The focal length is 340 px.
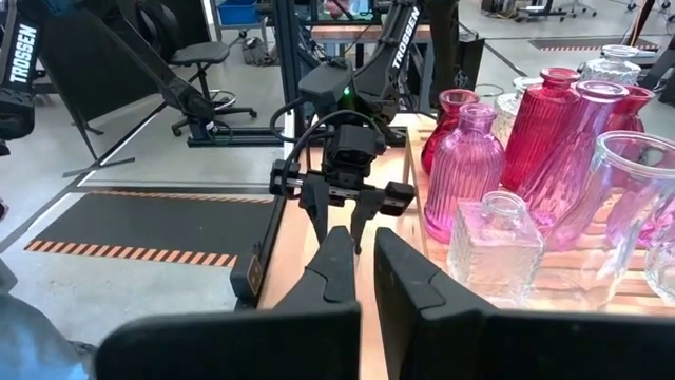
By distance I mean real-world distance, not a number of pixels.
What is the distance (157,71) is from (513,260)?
938 mm

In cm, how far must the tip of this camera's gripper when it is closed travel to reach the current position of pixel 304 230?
50.3

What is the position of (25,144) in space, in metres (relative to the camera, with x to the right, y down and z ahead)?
(-2.546, -0.351, 2.777)

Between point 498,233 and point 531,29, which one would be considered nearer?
point 498,233

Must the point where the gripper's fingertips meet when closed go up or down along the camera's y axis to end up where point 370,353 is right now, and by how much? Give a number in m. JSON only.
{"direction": "down", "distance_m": 0.184}

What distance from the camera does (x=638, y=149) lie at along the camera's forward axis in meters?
0.19

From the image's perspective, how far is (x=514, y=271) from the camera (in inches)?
8.75

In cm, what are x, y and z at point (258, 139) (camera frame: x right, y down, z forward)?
(-19.6, -12.0, 86.8)

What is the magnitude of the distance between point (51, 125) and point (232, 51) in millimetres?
2338

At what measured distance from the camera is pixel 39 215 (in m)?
2.01

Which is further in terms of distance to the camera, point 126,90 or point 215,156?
point 126,90

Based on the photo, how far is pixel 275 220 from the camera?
61.7 cm

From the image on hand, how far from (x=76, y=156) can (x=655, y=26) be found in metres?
5.72

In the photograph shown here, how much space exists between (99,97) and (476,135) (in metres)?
3.38

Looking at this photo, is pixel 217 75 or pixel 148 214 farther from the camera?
pixel 217 75

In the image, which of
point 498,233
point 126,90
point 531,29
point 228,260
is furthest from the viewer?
point 531,29

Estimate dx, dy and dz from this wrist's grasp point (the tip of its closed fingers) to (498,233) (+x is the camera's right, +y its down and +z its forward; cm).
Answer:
(9.1, 1.1, 10.4)

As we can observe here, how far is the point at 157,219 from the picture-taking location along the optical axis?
1.95 meters

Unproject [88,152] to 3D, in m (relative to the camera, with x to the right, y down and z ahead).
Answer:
(-1.919, -0.267, 2.620)

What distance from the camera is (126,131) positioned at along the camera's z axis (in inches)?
114.20

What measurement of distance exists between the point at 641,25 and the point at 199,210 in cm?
461.8

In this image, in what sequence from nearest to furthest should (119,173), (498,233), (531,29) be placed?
(498,233)
(119,173)
(531,29)

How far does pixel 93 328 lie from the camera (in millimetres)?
1401

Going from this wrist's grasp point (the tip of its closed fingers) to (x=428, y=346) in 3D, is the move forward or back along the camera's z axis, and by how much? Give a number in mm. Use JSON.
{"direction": "back", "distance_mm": 50}

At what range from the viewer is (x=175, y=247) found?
5.764 ft

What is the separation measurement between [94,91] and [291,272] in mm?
3075

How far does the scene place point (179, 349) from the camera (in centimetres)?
3.6
